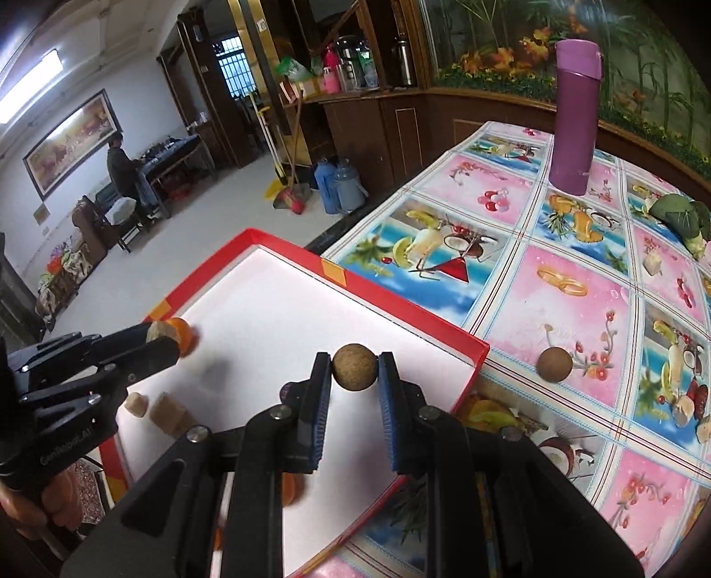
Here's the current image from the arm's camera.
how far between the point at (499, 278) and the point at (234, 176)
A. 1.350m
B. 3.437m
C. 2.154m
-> B. 3.437m
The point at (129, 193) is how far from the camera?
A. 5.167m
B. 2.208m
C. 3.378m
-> B. 2.208m
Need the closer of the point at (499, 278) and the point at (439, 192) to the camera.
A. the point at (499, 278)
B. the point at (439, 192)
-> A. the point at (499, 278)
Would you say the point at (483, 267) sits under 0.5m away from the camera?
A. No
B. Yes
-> B. Yes
